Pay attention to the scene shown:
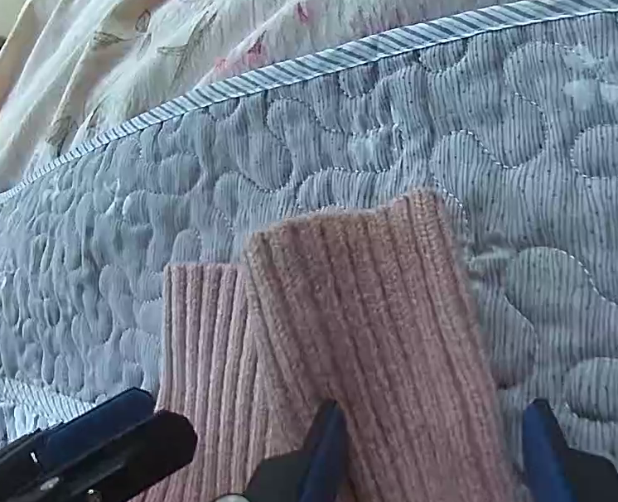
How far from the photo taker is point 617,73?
0.395 ft

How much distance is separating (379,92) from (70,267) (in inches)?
7.66

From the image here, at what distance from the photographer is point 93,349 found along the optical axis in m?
0.25

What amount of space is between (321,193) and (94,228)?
0.14m

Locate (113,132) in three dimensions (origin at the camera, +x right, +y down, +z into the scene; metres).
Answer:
(-0.116, -0.068, 0.274)

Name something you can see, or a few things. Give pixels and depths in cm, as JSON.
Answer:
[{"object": "collar", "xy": [364, 345], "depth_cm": 13.2}]

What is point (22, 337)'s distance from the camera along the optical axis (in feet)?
0.96

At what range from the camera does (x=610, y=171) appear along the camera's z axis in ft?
0.39

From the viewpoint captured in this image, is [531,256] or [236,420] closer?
[531,256]

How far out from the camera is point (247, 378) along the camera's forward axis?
17.2 centimetres

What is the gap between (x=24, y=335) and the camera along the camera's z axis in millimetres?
290

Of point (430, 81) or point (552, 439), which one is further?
point (430, 81)

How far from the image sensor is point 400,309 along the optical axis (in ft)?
0.44

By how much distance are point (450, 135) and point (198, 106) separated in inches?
4.98

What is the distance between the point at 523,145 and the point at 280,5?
13.5cm

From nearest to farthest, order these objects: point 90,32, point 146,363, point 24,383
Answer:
point 146,363
point 24,383
point 90,32

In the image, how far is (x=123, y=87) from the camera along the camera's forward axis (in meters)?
0.29

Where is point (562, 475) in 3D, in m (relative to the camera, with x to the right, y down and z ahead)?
(0.046, 0.043, 0.081)
